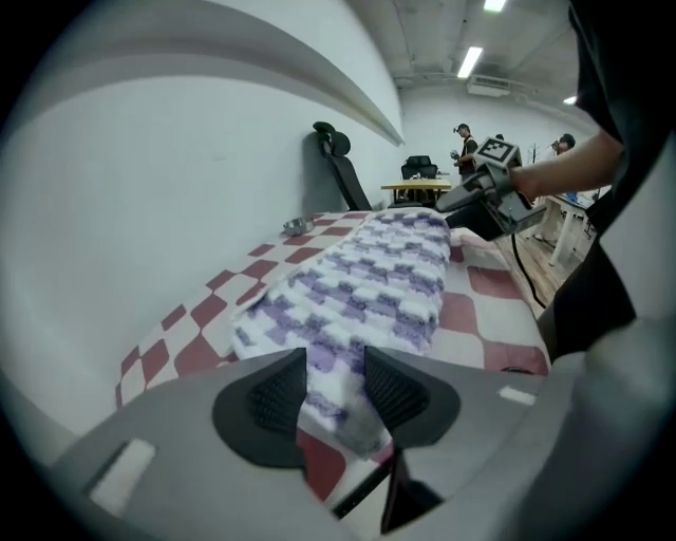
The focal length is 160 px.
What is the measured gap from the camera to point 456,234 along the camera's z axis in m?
0.32

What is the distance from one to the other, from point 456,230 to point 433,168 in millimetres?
2158

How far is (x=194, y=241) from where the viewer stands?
12.47 inches

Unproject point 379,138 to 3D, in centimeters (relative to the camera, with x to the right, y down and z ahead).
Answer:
(53.8, -165.6, 163.0)

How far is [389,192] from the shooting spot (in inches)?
84.09

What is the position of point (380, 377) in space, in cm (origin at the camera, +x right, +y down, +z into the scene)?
(2.5, 6.1, 7.8)

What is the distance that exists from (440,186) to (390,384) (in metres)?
1.47

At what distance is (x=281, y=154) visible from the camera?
51.6cm

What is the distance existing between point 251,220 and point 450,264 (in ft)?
1.76

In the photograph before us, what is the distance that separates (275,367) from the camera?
0.220 ft

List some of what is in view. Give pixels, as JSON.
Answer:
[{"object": "towel", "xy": [359, 285]}]

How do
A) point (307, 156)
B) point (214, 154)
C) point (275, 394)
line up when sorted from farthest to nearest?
1. point (307, 156)
2. point (214, 154)
3. point (275, 394)

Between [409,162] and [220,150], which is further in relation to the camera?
[409,162]

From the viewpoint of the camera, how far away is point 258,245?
0.49m

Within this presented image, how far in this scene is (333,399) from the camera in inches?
3.43

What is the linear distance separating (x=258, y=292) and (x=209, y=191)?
0.32 metres

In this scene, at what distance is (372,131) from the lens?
1395 millimetres

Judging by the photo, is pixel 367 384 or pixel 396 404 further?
pixel 367 384
